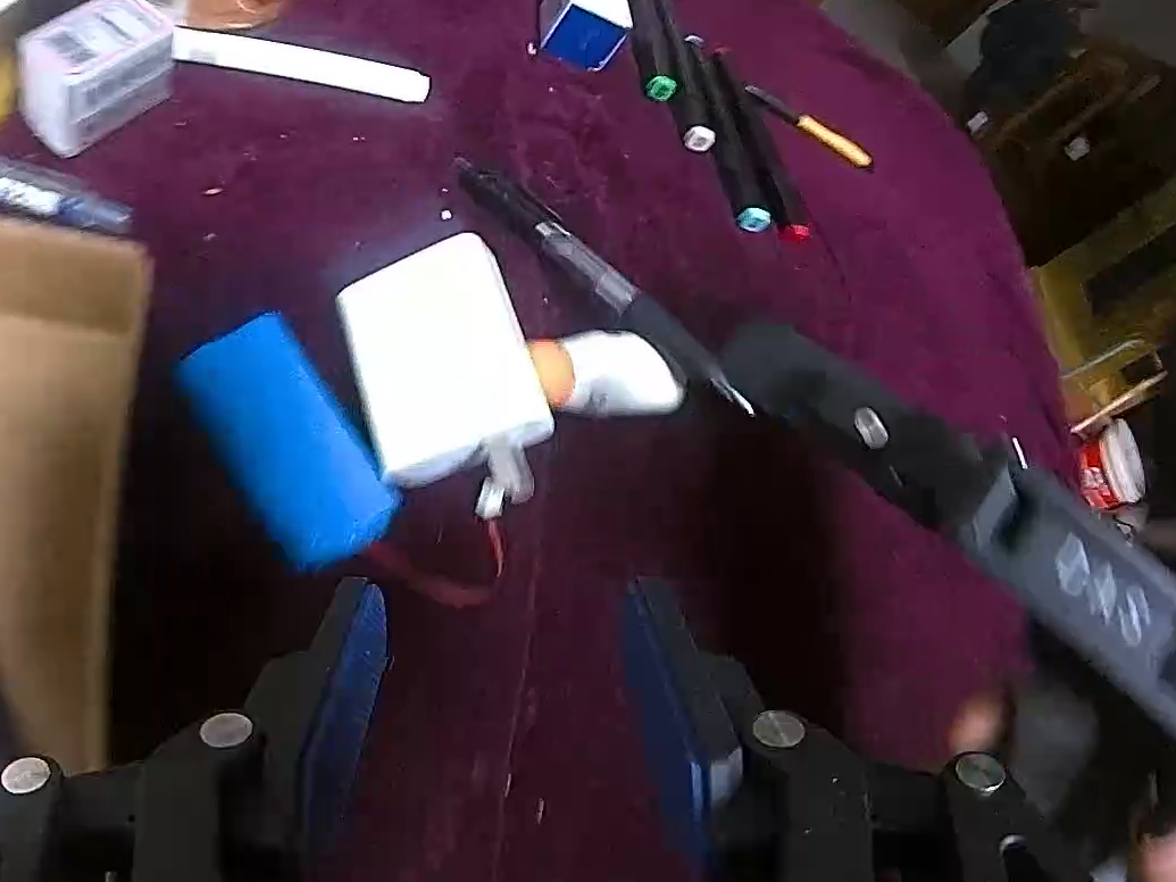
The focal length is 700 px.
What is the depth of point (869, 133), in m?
0.466
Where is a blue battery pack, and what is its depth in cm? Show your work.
Pixel: (280, 437)
Endpoints: (231, 480), (344, 408)
Size in pixels = sqrt((344 - 231)**2 + (480 - 408)**2) = 134 px
Actual size ~ 3.6 cm
Depth = focal length * actual size / size in pixels = 700 * 3.6 / 134 = 18.8 cm
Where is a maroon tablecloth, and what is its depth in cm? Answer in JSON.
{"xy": [855, 261], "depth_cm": 36.8}
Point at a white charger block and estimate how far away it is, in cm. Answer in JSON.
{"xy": [440, 350], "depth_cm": 18.4}
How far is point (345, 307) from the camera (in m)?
0.195
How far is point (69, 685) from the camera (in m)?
0.134
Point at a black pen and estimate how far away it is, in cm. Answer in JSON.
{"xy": [568, 249], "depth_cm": 23.7}
